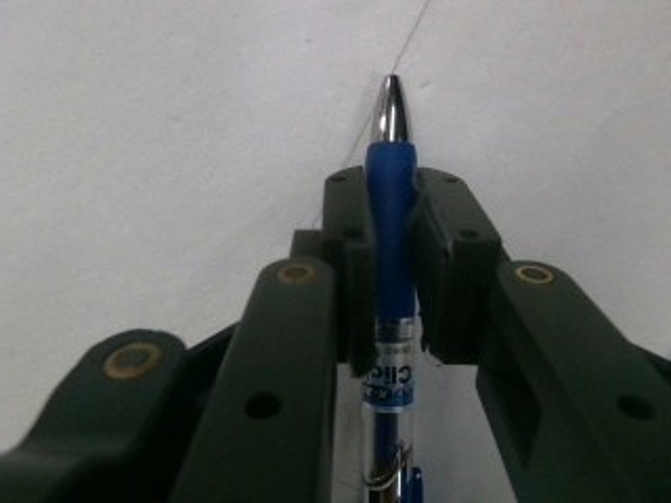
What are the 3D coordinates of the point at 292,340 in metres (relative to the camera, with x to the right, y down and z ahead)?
(-0.006, 0.012, 0.063)

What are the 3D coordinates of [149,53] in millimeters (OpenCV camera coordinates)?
(-44, -47, 109)

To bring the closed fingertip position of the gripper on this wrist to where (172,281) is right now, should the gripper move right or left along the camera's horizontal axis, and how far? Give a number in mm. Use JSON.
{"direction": "left", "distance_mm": 48}

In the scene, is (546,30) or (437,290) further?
(546,30)

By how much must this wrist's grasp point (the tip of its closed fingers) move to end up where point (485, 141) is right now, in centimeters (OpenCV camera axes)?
(2.6, -2.2, 0.0)

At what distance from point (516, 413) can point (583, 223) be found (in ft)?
0.189

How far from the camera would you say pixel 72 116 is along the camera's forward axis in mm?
110

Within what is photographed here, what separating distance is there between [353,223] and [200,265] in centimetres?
4.5

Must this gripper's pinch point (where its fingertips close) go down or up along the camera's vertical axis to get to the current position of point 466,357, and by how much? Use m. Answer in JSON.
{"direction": "down", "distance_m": 0.025}

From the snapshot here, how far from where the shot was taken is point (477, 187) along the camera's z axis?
0.108 m

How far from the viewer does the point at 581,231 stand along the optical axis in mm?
107

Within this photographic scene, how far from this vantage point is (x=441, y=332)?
3.27 inches

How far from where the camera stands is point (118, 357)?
65 mm

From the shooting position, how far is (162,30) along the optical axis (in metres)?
0.109

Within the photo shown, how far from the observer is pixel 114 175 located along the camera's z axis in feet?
0.359

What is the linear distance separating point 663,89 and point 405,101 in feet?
0.210

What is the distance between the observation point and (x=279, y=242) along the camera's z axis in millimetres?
109

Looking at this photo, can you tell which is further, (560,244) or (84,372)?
(560,244)

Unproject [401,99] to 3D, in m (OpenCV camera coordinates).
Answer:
(0.016, -0.036, 0.106)

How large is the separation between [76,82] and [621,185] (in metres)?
0.133

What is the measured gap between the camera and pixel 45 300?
0.110m

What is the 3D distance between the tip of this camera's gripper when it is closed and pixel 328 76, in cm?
3.9

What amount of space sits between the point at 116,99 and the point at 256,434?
0.303ft
